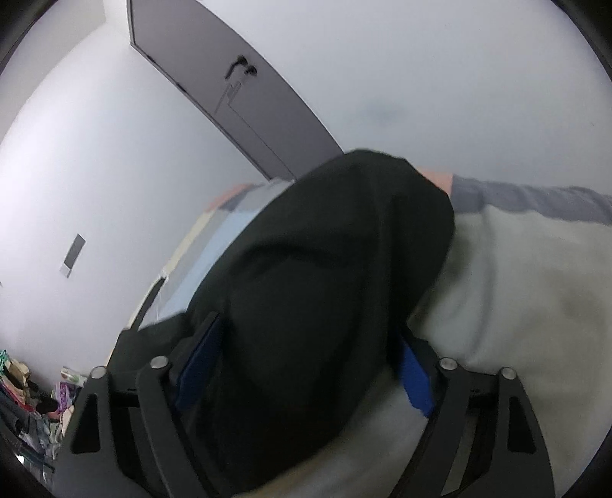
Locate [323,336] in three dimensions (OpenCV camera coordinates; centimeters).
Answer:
(0.8, 3.4, 9.2)

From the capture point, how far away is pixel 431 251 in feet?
0.360

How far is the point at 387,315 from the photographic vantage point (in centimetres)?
9.5

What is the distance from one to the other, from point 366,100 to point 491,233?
27.46 inches

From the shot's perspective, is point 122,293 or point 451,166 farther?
point 122,293

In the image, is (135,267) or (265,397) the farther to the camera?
(135,267)

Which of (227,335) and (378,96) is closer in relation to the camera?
(227,335)

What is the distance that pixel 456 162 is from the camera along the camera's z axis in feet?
1.929

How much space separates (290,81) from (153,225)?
1283 mm

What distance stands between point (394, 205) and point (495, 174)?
693 millimetres

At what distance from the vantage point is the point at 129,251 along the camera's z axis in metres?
1.328

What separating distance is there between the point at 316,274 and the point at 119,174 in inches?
68.86

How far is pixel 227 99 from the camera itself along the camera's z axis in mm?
1055

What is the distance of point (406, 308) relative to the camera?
10.6 cm

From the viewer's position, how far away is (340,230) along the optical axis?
9.9 cm

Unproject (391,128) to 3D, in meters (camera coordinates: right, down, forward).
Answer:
(0.288, -0.407, 0.660)

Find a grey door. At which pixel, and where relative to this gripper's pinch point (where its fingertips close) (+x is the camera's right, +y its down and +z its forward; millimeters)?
(230,92), offset (-386, -875, 855)

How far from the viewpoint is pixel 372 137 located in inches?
29.54
